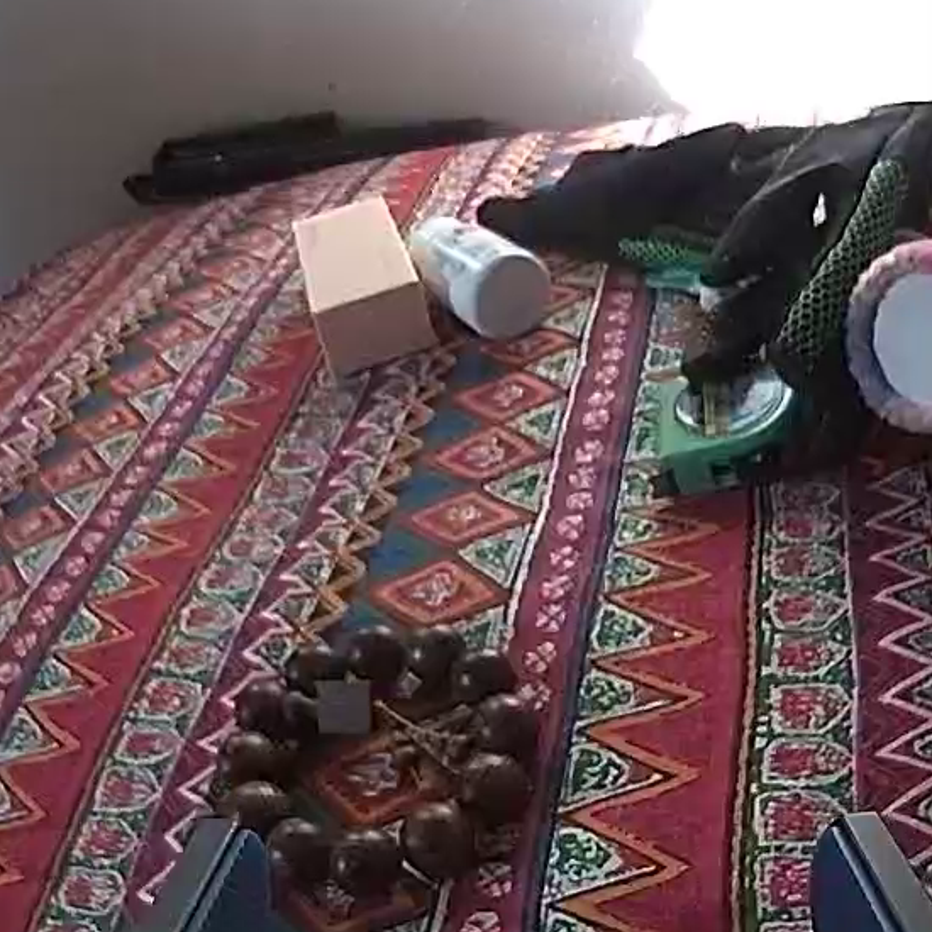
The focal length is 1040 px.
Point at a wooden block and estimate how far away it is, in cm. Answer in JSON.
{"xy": [370, 305], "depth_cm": 46.9}
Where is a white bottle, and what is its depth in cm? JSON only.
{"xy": [492, 282], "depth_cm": 46.5}
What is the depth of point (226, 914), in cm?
10.2
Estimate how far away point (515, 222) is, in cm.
55.2
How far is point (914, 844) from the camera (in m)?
0.255
